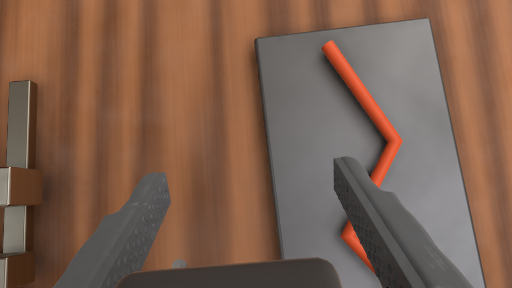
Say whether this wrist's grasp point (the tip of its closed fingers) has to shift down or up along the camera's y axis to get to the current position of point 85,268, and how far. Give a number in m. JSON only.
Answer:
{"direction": "down", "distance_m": 0.019}

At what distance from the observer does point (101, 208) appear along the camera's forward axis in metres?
0.300

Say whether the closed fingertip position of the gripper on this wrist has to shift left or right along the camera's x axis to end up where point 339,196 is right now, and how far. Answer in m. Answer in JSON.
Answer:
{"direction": "right", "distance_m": 0.041}

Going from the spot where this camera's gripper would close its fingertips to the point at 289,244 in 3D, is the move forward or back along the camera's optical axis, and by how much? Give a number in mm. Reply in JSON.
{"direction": "forward", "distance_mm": 110}

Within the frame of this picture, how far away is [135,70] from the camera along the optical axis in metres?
0.320

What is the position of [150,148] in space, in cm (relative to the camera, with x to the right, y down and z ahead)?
(-9.5, 0.4, 30.8)

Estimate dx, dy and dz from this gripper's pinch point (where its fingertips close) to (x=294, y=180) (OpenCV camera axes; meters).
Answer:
(0.035, 0.013, 0.118)

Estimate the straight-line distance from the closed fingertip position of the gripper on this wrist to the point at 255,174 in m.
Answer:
0.134

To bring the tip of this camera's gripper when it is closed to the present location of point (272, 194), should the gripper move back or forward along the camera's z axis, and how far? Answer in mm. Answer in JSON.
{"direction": "forward", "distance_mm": 120}

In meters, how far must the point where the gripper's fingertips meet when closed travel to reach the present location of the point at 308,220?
0.129

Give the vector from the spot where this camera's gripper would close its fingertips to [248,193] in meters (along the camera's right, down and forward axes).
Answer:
(-0.004, 0.025, 0.131)

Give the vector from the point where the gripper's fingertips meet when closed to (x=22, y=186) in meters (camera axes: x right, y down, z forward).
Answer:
(-0.182, 0.016, 0.103)

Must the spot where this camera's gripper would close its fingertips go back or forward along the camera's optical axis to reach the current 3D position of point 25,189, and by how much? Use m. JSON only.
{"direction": "forward", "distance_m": 0.106}

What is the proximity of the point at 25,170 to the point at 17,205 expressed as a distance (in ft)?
0.093

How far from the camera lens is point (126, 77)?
319mm

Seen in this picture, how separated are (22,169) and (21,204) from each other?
0.090 feet

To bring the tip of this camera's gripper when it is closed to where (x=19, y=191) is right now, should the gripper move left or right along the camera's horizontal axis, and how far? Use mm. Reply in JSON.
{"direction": "left", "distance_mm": 182}

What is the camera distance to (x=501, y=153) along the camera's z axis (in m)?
0.298

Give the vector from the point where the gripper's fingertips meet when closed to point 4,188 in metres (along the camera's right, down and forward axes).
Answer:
(-0.186, 0.016, 0.089)

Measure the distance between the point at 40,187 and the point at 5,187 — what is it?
3.6cm
